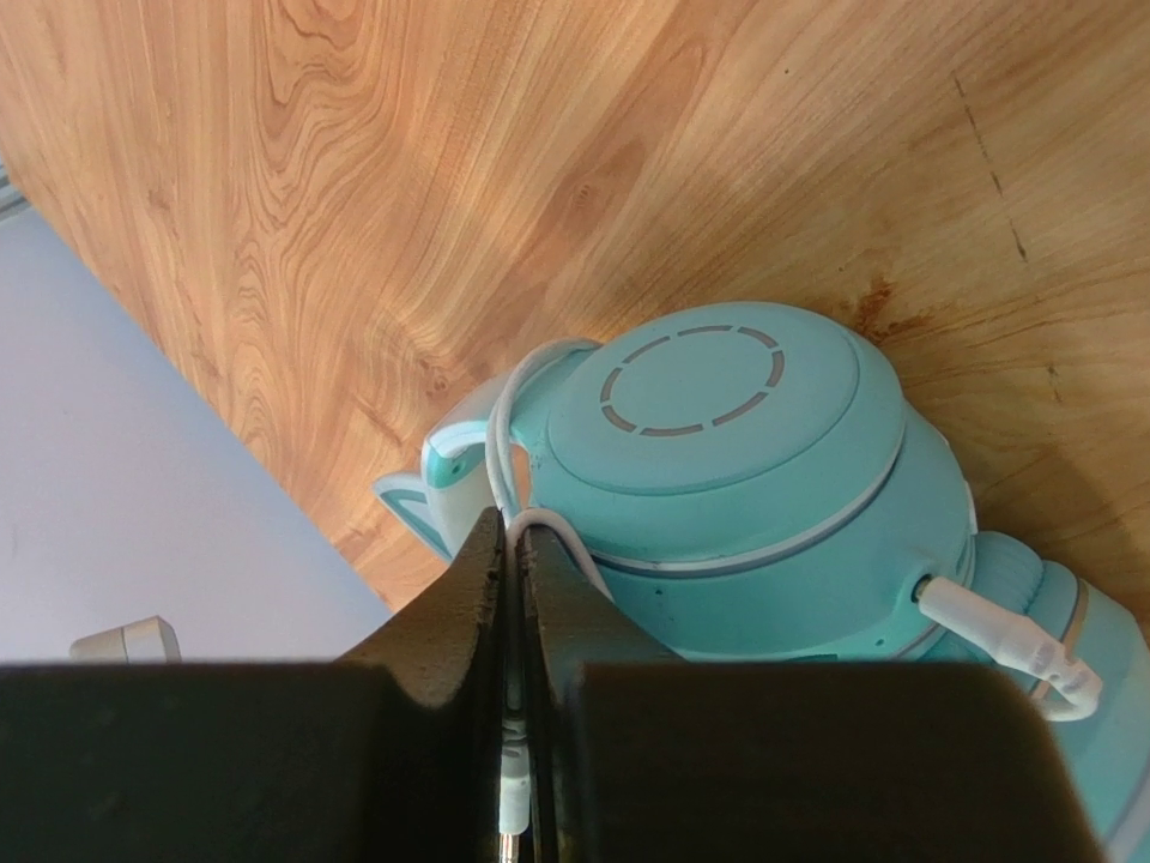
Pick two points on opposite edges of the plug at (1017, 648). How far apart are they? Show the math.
Actual size ≈ 2.9 cm
Edges: (933, 577), (1094, 714)
Size in pixels = √((1094 - 933)² + (714 - 577)²) = 211 px
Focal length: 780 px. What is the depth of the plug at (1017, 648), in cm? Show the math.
Distance = focal length × actual size / size in pixels = 780 × 2.9 / 211 = 10.7 cm
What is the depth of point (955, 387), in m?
0.150
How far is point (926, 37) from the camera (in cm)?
11.6
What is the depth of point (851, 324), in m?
0.158
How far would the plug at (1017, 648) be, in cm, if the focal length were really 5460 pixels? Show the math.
Distance = focal length × actual size / size in pixels = 5460 × 2.9 / 211 = 75.0 cm
